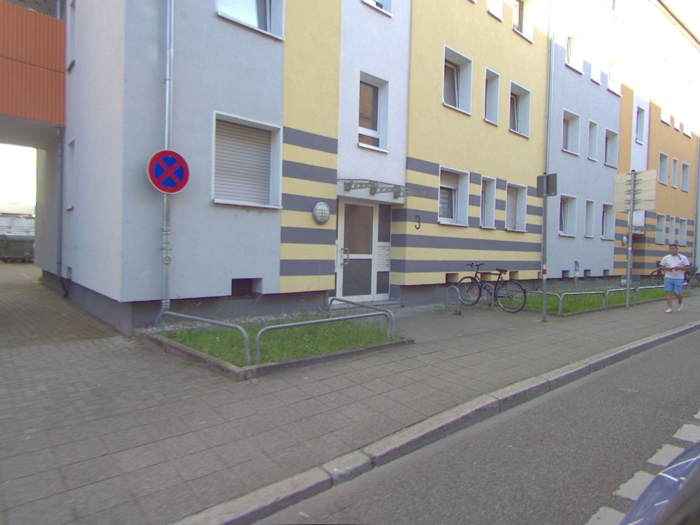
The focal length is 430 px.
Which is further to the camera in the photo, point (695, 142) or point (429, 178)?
point (695, 142)

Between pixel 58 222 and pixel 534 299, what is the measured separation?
36.9ft

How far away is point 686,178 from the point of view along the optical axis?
78.8 ft

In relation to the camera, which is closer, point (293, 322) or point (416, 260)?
point (293, 322)

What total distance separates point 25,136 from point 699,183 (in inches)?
1195

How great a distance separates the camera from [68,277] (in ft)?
28.6

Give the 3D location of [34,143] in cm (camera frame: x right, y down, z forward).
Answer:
(-823, -298, 1082)

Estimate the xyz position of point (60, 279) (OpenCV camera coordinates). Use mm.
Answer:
(-6470, 369, 9338)

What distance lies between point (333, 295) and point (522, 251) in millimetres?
7139

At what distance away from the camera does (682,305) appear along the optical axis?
11.7 metres

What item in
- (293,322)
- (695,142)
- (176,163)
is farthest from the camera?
(695,142)

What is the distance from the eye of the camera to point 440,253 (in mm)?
10637

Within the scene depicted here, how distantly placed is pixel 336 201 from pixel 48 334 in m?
5.21

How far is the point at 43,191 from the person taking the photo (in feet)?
37.6

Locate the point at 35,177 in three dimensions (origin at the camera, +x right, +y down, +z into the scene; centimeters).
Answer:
(-968, -252, 1276)

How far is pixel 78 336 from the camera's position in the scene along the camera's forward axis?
18.9ft

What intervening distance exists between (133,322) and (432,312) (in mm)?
5640

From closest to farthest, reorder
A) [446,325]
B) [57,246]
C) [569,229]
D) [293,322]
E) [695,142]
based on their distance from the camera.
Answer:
[293,322], [446,325], [57,246], [569,229], [695,142]

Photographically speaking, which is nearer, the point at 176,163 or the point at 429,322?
the point at 176,163

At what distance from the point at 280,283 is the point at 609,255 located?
15.1 metres

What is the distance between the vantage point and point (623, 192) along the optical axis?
12.2 metres

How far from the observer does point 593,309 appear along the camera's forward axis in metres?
10.6

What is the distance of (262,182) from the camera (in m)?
7.49
